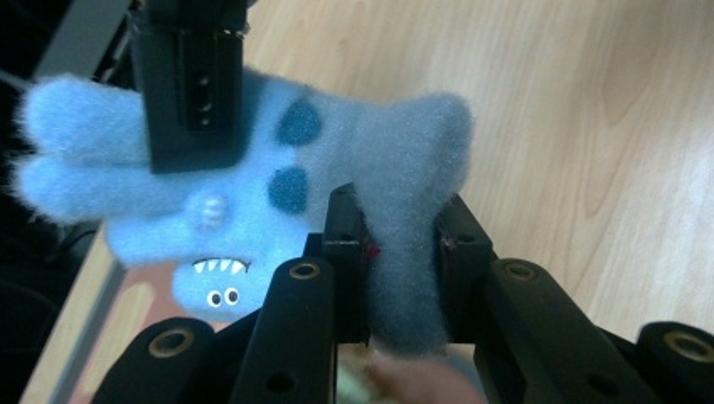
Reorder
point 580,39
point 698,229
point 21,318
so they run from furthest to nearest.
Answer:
point 21,318 → point 580,39 → point 698,229

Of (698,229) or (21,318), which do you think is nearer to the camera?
(698,229)

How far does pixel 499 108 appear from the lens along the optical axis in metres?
0.25

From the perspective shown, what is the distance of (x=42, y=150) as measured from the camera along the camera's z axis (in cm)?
9.4

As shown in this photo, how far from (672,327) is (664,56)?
23.8 centimetres

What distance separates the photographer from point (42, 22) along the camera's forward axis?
127.4 centimetres

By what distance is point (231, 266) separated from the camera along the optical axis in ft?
0.39

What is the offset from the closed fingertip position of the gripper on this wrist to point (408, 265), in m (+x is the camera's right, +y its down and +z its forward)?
(0.000, 0.005, -0.044)

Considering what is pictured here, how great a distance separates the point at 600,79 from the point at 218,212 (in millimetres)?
243

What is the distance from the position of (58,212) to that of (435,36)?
0.917ft

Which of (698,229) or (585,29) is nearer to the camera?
(698,229)

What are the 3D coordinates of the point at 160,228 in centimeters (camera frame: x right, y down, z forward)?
(-6.2, 0.8, 11.5)

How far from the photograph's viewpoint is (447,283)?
0.07 meters

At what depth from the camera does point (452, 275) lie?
0.07 m

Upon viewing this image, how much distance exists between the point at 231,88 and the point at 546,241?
19.8cm

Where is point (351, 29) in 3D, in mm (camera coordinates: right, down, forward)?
(-6, -161, 340)

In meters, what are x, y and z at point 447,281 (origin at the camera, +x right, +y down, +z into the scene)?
(0.017, 0.015, 0.069)

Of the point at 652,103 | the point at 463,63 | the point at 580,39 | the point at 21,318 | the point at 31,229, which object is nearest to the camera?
the point at 652,103

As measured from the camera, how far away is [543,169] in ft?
0.76

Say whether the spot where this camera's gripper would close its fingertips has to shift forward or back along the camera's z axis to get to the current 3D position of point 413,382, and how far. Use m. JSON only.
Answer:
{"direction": "forward", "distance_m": 0.111}

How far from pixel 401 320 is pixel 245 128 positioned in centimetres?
7.6

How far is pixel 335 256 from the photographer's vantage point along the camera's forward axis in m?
0.07

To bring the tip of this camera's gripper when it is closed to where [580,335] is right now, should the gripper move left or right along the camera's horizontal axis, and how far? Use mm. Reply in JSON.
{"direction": "right", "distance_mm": 22}

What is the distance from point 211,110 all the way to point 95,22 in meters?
1.65

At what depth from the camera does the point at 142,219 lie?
0.11 m

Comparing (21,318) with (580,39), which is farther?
(21,318)

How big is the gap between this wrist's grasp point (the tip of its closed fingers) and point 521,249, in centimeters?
14.3
